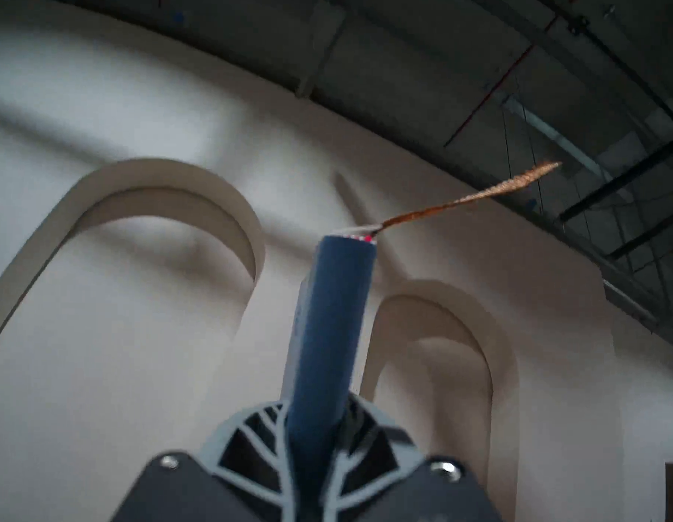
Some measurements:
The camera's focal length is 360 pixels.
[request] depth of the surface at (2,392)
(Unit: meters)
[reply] Around 0.95 m
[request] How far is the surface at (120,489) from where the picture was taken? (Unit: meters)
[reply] Around 0.97 m
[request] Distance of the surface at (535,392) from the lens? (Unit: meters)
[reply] Around 1.62 m
